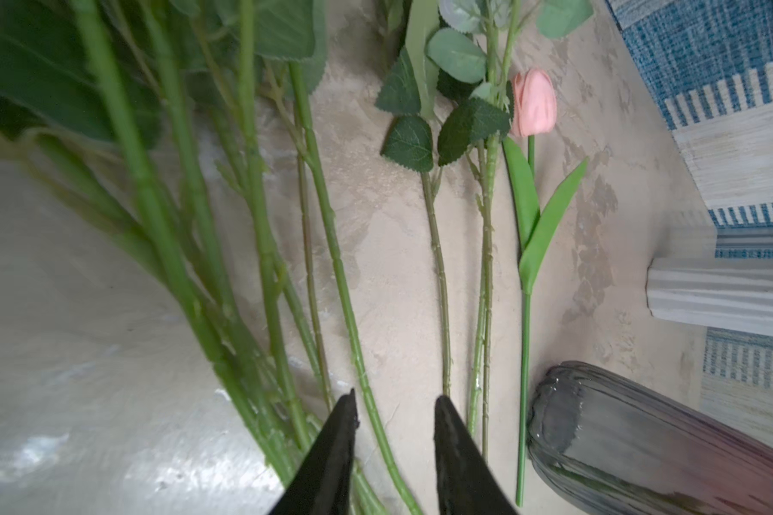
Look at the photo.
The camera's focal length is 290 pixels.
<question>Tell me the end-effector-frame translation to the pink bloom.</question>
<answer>Right by 0.099 m, then up by 0.079 m, then forward by 0.164 m</answer>
